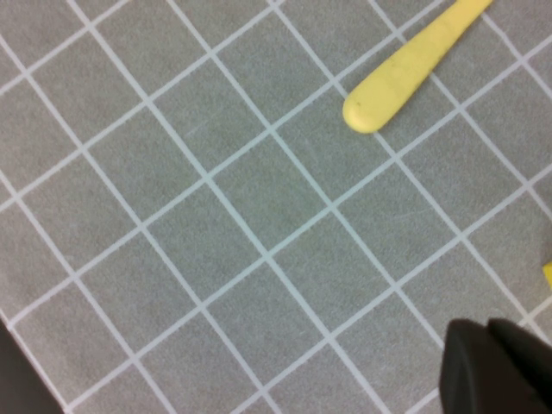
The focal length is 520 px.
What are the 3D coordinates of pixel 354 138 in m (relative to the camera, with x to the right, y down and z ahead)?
(0.039, -0.039, 0.252)

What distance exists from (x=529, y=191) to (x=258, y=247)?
0.130 meters

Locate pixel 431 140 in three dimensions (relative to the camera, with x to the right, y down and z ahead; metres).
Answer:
(0.076, -0.038, 0.252)

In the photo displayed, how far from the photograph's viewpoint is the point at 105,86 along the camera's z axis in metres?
0.258

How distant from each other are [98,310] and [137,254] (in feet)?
0.103

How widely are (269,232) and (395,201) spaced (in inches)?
2.43

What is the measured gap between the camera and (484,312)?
243 millimetres

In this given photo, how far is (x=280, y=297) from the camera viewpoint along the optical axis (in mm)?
246

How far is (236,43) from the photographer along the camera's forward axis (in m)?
0.258

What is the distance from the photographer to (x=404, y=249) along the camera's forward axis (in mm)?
247

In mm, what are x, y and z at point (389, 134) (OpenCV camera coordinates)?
(56, -41, 252)

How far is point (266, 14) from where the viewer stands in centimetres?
25.9

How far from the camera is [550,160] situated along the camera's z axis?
250mm

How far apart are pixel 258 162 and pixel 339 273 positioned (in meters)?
0.066

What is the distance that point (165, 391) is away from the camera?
242mm

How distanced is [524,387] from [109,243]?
0.665 feet

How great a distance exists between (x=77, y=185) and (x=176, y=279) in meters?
0.066

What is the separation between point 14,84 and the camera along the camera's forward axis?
0.259 m
